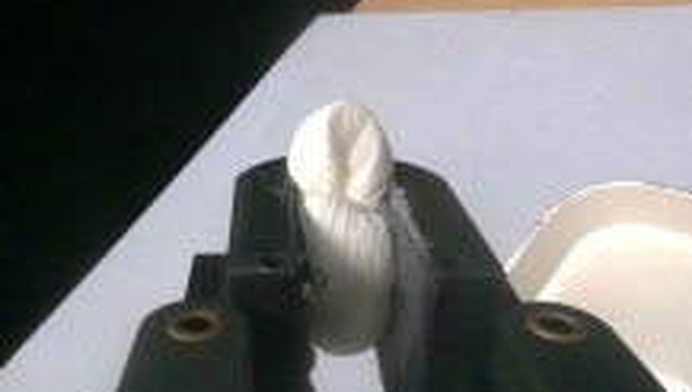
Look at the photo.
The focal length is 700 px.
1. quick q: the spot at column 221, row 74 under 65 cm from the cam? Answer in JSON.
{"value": false}
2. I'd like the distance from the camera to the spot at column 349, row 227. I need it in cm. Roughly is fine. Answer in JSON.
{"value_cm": 9}
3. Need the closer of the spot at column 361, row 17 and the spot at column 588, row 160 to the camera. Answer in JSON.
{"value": "spot at column 588, row 160"}
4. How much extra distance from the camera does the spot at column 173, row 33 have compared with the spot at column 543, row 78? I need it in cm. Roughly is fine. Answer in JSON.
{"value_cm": 79}
